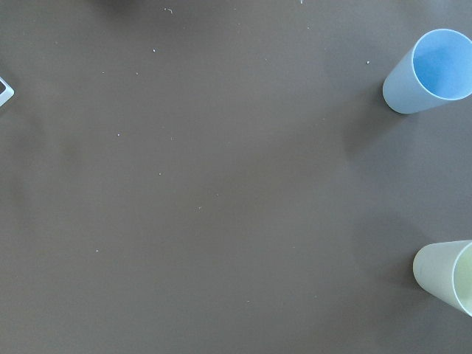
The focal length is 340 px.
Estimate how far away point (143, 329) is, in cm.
36.9
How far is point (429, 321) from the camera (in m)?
0.393
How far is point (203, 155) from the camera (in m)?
0.397
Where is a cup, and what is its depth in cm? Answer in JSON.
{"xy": [431, 77], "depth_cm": 40.4}
